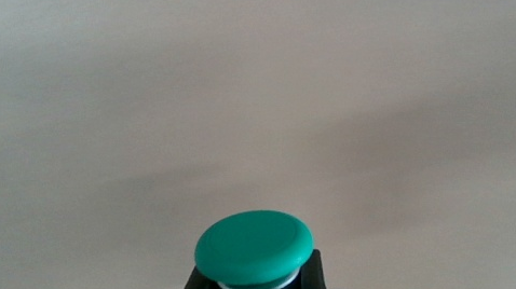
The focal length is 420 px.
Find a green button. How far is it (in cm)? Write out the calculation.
Location: (252, 248)
Edge pixels: (197, 248), (312, 248)
Apparent size = 312 - 197 = 115 px
Real size ≈ 3.7 cm
Distance = focal length · real size / apparent size = 420 · 3.7 / 115 = 13.5 cm
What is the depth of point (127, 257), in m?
0.267
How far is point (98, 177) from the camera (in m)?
0.246
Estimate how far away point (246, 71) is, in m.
0.231
